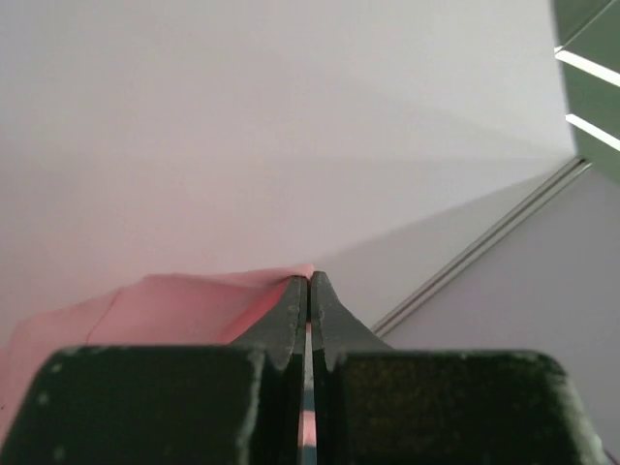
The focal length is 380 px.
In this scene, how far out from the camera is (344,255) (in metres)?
0.674

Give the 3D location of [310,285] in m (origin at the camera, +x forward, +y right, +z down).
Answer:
(0.126, -0.001, 0.017)

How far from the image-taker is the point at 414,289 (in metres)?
0.921

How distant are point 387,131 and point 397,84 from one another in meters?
0.066

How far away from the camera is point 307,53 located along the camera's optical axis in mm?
374

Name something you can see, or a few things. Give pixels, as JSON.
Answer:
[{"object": "pink t-shirt", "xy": [185, 305]}]

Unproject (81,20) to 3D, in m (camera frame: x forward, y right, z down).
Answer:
(0.276, -0.171, -0.158)

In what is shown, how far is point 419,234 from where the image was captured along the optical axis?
2.441ft

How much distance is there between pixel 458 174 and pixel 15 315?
0.677 meters

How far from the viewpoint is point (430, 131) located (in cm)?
54.3

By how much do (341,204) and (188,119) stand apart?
0.269 metres

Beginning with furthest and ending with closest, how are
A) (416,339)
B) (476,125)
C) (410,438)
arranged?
(416,339) → (476,125) → (410,438)

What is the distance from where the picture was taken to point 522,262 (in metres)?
0.828

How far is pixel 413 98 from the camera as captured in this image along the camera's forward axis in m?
0.481

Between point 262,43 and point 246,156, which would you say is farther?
point 246,156

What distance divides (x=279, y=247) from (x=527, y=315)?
0.567 meters

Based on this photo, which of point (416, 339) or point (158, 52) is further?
point (416, 339)

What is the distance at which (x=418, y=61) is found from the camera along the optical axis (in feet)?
1.454
